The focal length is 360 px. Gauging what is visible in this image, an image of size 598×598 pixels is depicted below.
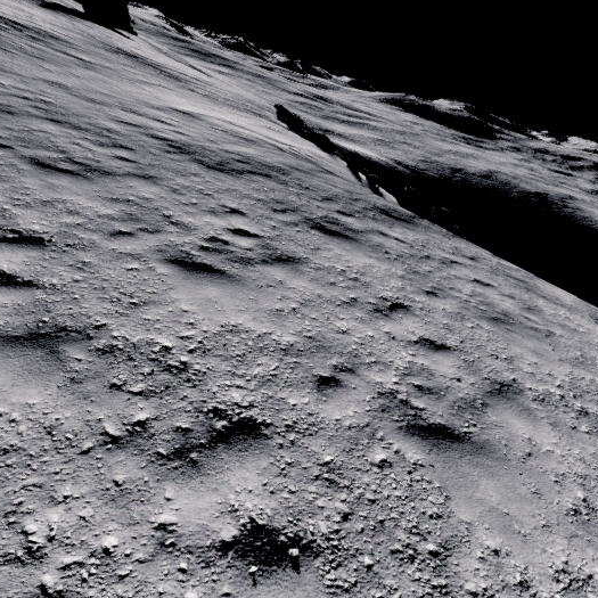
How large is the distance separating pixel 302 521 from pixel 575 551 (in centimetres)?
267

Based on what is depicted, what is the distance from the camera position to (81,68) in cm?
1799

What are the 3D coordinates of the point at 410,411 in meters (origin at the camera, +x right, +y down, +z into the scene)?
(1.33, 1.35, 4.29)

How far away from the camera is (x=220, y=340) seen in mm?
4399

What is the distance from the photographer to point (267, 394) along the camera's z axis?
12.7 ft

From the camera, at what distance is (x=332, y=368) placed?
4.55 meters

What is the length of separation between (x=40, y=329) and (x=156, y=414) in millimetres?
1626

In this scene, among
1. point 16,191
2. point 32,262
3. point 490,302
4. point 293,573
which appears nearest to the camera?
point 293,573

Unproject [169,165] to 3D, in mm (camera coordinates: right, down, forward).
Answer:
(-3372, -3413, 9635)

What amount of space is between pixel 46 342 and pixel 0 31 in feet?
75.3

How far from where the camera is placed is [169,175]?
8962 mm

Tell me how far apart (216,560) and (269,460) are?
0.91m

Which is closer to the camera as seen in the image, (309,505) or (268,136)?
(309,505)

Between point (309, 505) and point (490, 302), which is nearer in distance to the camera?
point (309, 505)

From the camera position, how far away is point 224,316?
15.9 ft

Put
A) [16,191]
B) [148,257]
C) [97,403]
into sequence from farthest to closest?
[16,191]
[148,257]
[97,403]

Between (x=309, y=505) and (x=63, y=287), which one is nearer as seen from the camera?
(x=309, y=505)

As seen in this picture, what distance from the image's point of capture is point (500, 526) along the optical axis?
130 inches

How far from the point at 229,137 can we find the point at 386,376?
13.3 meters

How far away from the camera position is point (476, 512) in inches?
132

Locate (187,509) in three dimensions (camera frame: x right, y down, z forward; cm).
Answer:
(-85, 160, 263)

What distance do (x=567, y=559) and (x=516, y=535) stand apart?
0.48m

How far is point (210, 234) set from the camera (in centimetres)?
687
